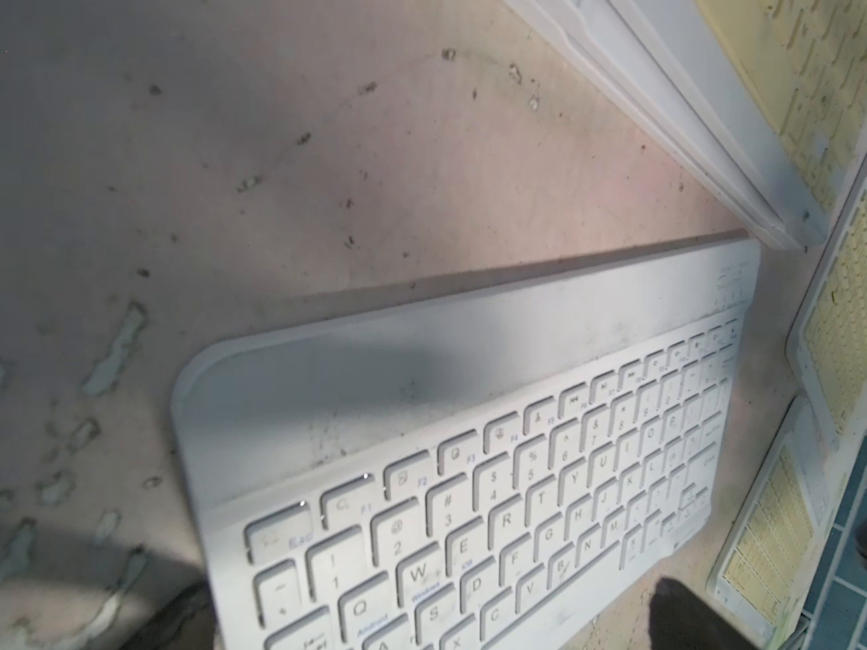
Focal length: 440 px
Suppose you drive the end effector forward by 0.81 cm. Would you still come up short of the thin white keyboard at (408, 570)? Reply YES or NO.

YES

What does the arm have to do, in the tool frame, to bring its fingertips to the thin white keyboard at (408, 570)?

left 0.7 cm, then down 2.1 cm, then forward 1.9 cm

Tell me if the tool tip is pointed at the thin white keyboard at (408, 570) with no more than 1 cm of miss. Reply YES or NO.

NO

